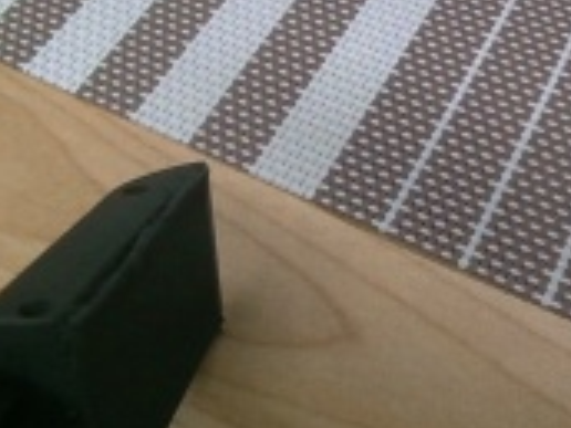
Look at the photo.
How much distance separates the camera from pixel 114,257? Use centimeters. 7.2cm from the camera.
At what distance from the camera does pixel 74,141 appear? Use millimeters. I'd estimate 124mm.
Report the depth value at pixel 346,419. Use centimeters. Close to 9.8cm.
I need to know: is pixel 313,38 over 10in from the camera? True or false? false
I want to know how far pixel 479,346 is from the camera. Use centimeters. I'd say 9.8cm.
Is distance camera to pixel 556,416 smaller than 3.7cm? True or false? false
